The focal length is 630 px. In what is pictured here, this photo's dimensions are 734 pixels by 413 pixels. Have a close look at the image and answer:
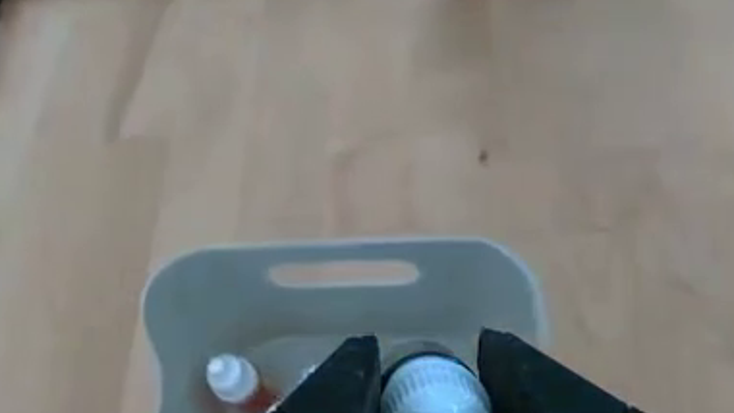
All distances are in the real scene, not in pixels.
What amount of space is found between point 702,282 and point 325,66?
0.222 metres

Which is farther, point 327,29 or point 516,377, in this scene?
point 327,29

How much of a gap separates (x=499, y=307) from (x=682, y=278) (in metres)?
0.096

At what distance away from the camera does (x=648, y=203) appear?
0.284 meters

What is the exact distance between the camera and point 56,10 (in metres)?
0.429

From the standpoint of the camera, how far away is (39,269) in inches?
12.76

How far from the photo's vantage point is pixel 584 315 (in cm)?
26.3

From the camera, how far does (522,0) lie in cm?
35.9

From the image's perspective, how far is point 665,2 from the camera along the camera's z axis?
1.116 feet

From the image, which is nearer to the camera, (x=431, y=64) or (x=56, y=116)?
(x=431, y=64)

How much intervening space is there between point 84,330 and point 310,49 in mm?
197

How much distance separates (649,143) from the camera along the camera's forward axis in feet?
0.981

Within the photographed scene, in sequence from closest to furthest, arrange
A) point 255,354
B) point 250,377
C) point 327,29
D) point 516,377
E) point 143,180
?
1. point 516,377
2. point 250,377
3. point 255,354
4. point 143,180
5. point 327,29

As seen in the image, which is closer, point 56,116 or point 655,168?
point 655,168

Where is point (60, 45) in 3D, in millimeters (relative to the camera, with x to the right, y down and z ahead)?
(-199, -104, 410)

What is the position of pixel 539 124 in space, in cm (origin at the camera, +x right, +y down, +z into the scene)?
(8.6, -4.1, 31.5)

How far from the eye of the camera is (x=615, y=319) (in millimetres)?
259

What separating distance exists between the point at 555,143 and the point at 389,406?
9.63 inches

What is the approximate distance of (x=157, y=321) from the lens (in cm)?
21.8

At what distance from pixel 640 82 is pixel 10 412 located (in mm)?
344

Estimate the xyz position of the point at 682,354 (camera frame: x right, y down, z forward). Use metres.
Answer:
(0.127, 0.059, 0.247)

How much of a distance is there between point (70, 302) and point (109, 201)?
0.058 m

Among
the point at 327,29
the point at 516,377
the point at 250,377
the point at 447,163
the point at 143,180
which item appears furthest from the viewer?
the point at 327,29
